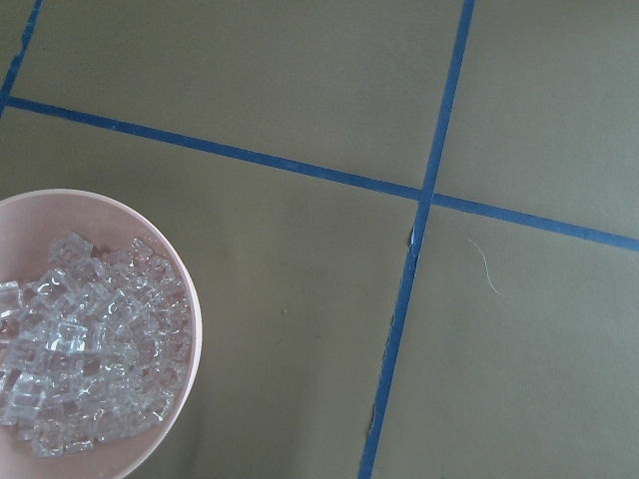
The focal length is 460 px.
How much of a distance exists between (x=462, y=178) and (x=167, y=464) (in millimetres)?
346

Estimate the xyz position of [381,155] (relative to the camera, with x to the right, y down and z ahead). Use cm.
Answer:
(5.5, -7.4, 41.2)

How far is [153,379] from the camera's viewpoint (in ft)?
1.141

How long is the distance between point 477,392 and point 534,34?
32.7 cm

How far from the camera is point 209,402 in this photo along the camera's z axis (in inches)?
15.04

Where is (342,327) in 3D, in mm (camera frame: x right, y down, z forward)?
(19, 76, 389)

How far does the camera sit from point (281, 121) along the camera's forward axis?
0.420 m

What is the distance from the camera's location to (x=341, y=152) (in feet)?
1.357

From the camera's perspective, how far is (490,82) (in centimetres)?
42.1

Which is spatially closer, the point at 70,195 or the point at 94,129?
the point at 70,195

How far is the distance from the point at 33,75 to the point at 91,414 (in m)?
0.317

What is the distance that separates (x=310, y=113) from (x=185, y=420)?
28.6cm

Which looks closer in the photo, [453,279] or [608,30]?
[453,279]

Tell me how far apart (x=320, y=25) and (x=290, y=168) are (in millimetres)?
143

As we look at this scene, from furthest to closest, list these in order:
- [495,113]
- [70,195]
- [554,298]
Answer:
[495,113], [554,298], [70,195]

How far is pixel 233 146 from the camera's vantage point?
417mm

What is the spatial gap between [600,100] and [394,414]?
1.090 ft

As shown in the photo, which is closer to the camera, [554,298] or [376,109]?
[554,298]

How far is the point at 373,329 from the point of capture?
388mm

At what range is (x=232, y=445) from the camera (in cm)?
37.6

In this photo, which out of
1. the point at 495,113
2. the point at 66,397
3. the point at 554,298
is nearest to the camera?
the point at 66,397

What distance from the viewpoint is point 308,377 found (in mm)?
383

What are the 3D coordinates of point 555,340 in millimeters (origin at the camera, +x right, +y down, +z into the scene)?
(195, 85, 382)
